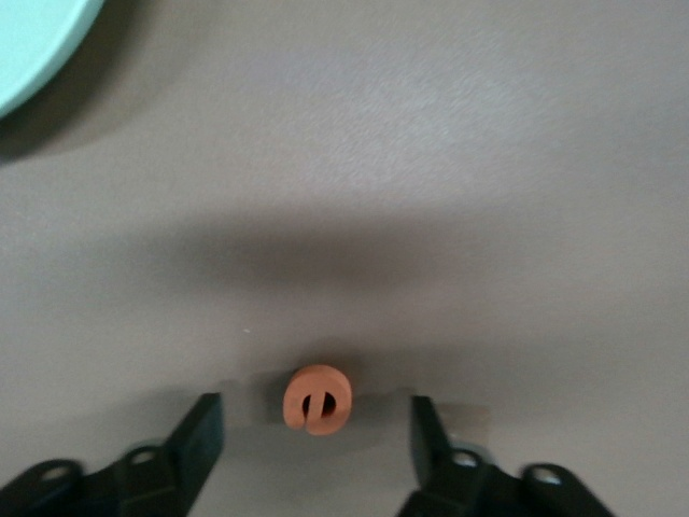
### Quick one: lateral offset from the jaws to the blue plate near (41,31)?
Roughly 3.4 inches to the left.

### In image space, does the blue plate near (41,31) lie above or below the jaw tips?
The blue plate near (41,31) appears above the jaw tips in the camera image.

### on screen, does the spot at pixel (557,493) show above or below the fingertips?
The spot at pixel (557,493) appears below the fingertips in the image.

